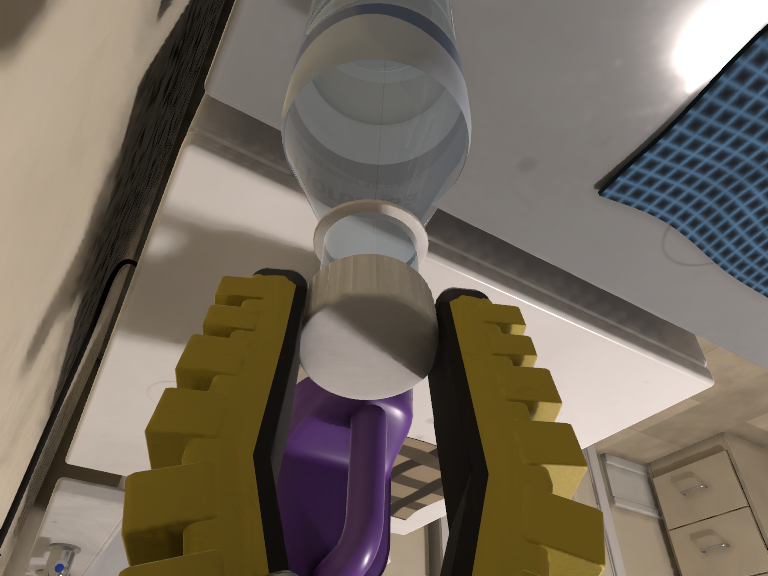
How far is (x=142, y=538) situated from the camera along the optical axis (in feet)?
0.237

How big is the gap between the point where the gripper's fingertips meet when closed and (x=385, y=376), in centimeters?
0.9

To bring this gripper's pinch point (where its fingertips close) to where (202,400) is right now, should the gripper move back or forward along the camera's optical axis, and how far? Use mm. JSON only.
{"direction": "back", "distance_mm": 31}

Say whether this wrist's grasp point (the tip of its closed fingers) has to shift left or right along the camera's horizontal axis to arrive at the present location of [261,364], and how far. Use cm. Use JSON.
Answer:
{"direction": "left", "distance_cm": 1.9}

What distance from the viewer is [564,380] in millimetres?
558

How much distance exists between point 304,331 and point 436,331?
29 mm

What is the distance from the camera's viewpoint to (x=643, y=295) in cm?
45.5

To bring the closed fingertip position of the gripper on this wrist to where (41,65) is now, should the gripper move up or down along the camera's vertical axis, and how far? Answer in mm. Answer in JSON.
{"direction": "up", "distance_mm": 86}

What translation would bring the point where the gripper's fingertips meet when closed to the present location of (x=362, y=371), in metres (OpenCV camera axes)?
(-0.002, 0.004, 0.006)

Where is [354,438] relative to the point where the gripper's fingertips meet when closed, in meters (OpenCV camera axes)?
(-0.016, 0.082, 0.233)

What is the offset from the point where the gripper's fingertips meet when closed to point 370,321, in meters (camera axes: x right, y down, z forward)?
(0.001, -0.008, -0.003)

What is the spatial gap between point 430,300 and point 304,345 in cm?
3.0

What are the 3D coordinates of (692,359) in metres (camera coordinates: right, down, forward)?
(0.318, 0.074, 0.563)

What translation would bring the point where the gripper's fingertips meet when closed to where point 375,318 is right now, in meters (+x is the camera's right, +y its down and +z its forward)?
(0.002, -0.009, -0.003)

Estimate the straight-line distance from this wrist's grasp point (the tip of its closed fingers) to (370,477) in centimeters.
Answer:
23.6

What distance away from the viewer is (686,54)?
30.1 cm

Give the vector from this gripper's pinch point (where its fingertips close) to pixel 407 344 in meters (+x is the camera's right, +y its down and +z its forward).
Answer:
(0.009, -0.003, 0.001)

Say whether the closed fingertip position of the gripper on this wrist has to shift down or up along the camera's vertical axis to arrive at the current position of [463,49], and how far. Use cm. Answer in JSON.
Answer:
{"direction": "up", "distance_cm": 14.7}

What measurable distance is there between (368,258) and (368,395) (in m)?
0.033

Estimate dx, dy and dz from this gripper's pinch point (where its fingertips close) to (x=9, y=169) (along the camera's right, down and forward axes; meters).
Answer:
(-0.121, -0.055, 0.060)
